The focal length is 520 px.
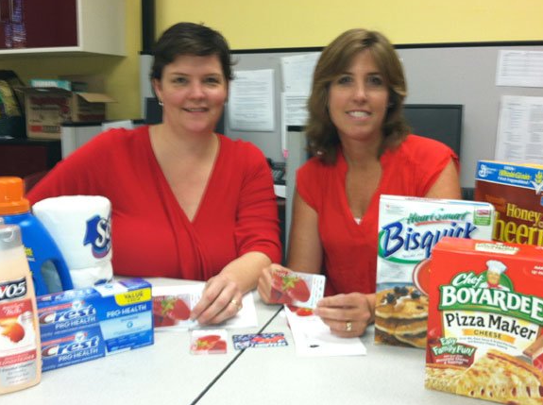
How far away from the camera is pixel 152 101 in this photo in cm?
275

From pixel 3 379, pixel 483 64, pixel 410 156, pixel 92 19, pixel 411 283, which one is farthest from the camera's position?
pixel 92 19

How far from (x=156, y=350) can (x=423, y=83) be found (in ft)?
6.16

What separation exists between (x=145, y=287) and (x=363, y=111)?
31.8 inches

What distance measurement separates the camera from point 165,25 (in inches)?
127

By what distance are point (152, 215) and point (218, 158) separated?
0.26 meters

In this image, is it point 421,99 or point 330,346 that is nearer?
point 330,346

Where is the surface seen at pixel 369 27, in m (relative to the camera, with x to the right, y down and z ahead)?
(0.53, -0.94, 2.78)

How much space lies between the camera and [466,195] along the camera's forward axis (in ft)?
6.28

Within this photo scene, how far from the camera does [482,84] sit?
7.61ft

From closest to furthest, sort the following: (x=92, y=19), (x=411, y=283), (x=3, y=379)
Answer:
(x=3, y=379) → (x=411, y=283) → (x=92, y=19)

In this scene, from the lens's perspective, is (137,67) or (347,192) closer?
(347,192)

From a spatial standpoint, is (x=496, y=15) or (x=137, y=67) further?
(x=137, y=67)

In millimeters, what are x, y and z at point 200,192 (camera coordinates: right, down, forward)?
(-208, -31, 1526)

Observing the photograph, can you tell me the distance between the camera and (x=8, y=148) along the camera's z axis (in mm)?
3148

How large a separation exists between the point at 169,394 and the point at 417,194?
2.95 ft

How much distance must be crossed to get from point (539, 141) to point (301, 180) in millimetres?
1303

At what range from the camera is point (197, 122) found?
152cm

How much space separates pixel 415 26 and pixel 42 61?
8.01 ft

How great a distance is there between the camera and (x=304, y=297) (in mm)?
1151

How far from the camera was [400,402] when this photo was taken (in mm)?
805

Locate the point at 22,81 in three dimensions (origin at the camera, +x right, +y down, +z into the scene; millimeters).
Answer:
(-1724, -836, 3575)

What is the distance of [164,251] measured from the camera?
1431mm
